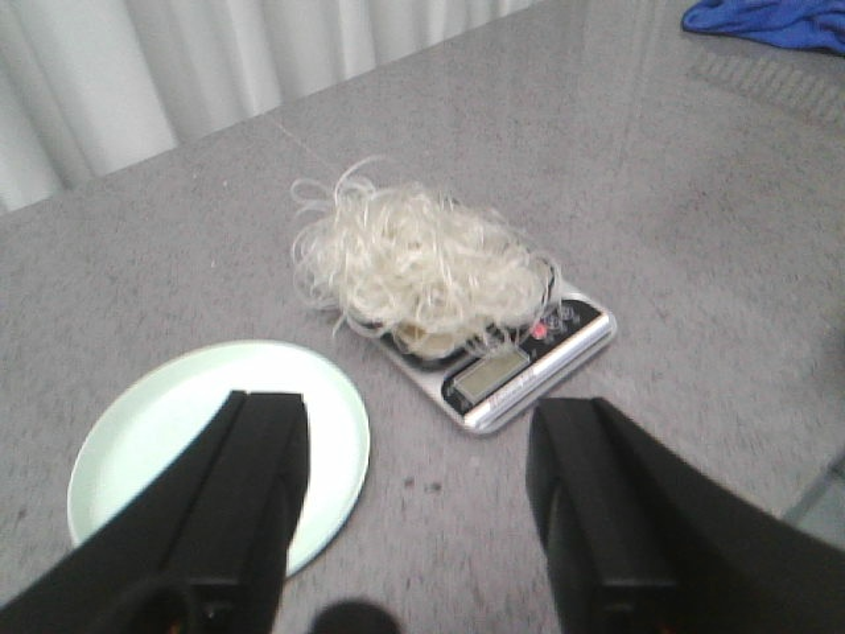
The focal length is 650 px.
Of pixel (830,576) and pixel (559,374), pixel (830,576) is higher.
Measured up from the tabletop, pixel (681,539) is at 30 centimeters.
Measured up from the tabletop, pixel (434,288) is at 8 centimeters.
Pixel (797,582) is 31 centimeters above the tabletop.
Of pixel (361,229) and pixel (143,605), pixel (361,229) is lower.
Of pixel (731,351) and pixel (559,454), pixel (559,454) is higher.
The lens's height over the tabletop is 37 centimeters.
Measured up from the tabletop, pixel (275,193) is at 0 centimeters.
